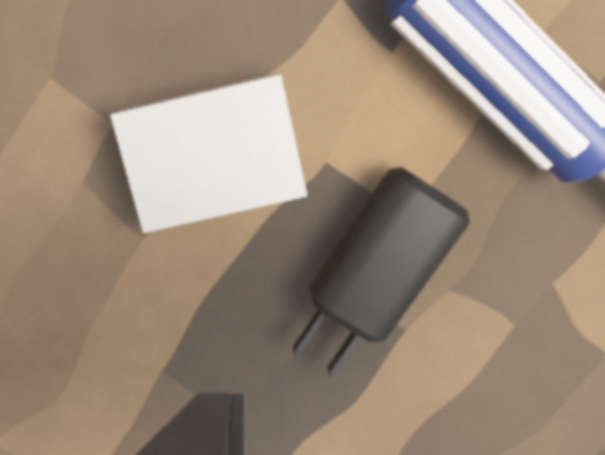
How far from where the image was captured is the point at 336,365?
228 millimetres

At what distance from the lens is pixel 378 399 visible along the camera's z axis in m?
0.25

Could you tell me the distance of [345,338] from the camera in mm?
241

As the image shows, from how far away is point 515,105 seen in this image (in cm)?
20.5

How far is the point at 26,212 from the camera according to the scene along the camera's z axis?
22.5cm

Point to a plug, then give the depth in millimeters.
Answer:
(383,260), 213 millimeters

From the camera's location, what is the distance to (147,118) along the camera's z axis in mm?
203

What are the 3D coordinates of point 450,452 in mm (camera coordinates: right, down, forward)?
(49, 75, 252)

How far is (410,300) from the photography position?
0.718 feet

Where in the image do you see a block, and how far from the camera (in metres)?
[210, 152], 0.206 metres

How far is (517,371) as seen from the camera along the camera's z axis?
0.25 meters

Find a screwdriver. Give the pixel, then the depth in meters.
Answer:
[519,78], 0.201 meters
